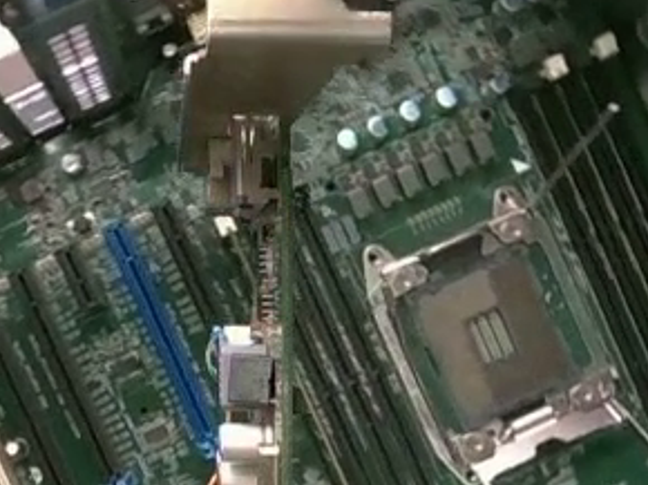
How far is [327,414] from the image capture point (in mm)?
342

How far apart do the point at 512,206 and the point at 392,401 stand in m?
0.090

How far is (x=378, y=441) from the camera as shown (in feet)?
1.127

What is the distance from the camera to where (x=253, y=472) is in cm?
14.6

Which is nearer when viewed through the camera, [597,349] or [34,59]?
[34,59]

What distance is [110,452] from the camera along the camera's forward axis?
1.070 ft

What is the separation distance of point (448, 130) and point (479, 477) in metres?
0.134

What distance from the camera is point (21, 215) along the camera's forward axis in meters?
0.336

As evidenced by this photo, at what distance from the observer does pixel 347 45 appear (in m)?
0.123

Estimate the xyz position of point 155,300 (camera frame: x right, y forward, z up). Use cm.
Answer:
(-6.4, 33.2, -2.2)

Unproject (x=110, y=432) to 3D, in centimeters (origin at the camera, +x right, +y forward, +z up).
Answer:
(-8.3, 33.2, -7.4)

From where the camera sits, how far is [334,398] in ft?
1.128

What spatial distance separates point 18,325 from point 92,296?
0.033m

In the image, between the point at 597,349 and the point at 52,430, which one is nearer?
the point at 52,430

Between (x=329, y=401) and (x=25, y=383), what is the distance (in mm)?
118

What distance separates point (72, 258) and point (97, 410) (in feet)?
0.197

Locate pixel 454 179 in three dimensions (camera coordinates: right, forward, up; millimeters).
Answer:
(50, 360, 23)

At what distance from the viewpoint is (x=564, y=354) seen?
358mm

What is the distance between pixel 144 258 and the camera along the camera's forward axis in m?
0.340

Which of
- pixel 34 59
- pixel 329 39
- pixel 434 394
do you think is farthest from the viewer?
pixel 434 394

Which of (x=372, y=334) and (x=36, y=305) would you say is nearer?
(x=36, y=305)

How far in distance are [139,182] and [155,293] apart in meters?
0.045

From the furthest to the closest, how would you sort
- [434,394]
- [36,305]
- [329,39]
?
[434,394] → [36,305] → [329,39]
